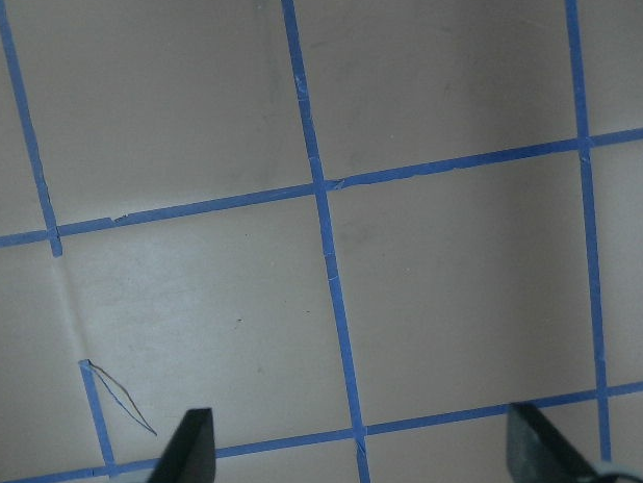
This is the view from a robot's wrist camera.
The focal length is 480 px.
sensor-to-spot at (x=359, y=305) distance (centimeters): 45.1
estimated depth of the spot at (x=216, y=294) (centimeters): 44.8
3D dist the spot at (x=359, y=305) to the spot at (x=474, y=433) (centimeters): 17.3
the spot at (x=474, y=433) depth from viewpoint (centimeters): 47.1
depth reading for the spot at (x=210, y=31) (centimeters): 41.3
